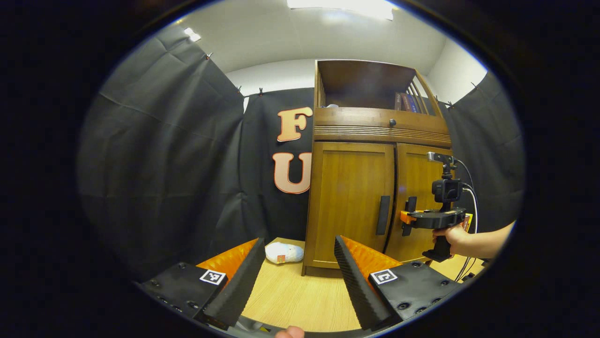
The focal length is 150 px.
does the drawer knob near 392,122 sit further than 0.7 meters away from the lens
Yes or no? No
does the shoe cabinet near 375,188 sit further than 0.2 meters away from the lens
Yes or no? Yes
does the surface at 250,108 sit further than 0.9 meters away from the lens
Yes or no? Yes
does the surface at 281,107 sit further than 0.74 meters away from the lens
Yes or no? Yes
